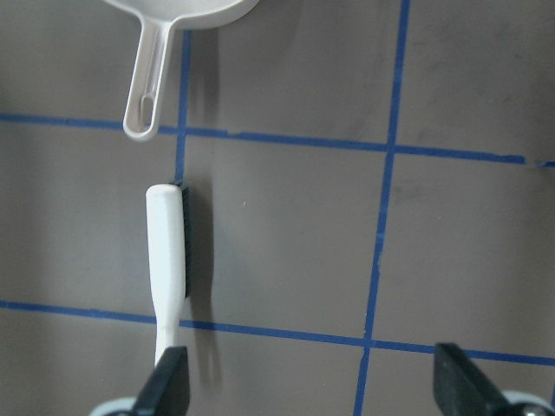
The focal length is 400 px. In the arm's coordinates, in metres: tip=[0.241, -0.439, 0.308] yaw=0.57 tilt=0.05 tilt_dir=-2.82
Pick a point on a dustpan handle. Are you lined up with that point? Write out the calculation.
Dustpan handle: at (141, 120)
Where the gripper would land: (303, 234)
Error right in the picture ≈ -0.172 m
Error up in the picture ≈ 0.132 m
Picture right, in the arm's axes = (cos(yaw), sin(yaw)) = (cos(0.57), sin(0.57)) = (0.842, 0.540)
Picture up, in the arm's axes = (-sin(yaw), cos(yaw)) = (-0.540, 0.842)
Move = error right · picture right + error up · picture up = -0.172 · (0.842, 0.540) + 0.132 · (-0.540, 0.842) = (-0.216, 0.018) m
Target = tip + move = (0.241, -0.439) + (-0.216, 0.018) = (0.025, -0.421) m
Length of the move = √((-0.216)² + 0.018²) = 0.217 m
Lined up (within 0.02 m)? 0.217 ≥ 0.02, so no
